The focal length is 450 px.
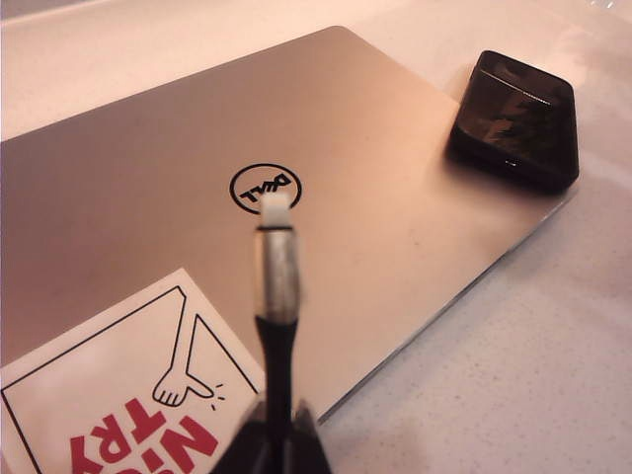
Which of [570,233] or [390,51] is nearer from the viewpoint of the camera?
[570,233]

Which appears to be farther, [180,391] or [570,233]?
[570,233]

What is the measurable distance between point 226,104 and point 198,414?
19.6cm

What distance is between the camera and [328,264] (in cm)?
22.7

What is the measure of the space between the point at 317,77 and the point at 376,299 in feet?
0.60

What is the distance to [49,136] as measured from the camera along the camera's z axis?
0.26 m

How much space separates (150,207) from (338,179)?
105 millimetres

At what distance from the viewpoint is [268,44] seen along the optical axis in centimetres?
37.9

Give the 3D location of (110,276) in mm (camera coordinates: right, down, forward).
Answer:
(-99, 18, 209)

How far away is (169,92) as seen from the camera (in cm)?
29.4

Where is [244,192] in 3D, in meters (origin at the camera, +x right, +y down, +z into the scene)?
(-0.045, -0.026, 0.249)

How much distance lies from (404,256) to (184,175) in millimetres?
130

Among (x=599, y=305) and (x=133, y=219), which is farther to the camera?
(x=599, y=305)

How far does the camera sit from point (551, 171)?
26.9cm

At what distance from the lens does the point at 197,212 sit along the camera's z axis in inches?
9.32

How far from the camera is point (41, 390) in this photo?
17.5cm

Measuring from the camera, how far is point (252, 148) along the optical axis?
270 mm

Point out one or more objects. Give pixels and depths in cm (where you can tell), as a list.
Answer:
- white sticker (118, 395): 17.8 cm
- closed silver-grey laptop (198, 188): 24.7 cm
- charging cable (277, 295)
